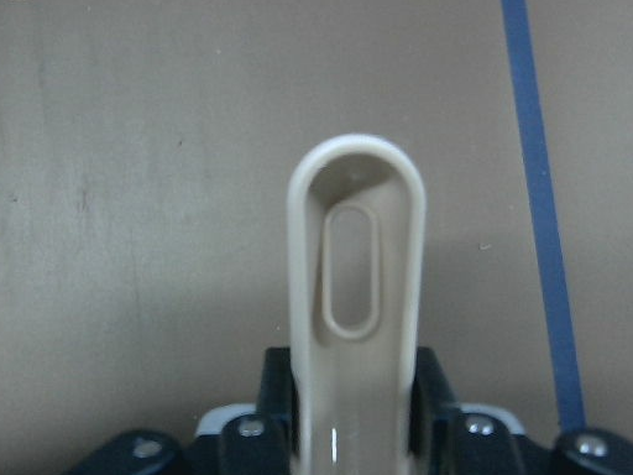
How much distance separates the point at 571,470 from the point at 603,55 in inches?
7.17

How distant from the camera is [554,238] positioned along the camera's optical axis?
0.220m

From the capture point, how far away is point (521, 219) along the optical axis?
0.722 ft

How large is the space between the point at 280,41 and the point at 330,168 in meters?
0.104

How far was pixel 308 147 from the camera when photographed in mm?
222

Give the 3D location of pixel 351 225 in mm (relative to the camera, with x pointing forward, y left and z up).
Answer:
(220, -14, 4)

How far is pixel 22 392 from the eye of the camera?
0.209 metres

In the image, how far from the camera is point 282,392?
0.127 metres

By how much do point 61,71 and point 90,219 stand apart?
0.197 ft

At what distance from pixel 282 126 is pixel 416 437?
0.130 metres

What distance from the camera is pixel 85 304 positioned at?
0.213 m

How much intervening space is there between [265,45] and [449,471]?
177 mm

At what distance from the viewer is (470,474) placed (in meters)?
0.092

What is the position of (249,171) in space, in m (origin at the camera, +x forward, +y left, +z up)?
(0.220, 0.026, 0.025)

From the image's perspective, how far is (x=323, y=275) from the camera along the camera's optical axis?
16.0cm

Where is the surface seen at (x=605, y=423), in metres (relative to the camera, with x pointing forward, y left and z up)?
(0.212, -0.107, -0.069)

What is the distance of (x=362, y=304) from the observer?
0.218m

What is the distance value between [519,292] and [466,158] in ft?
0.179
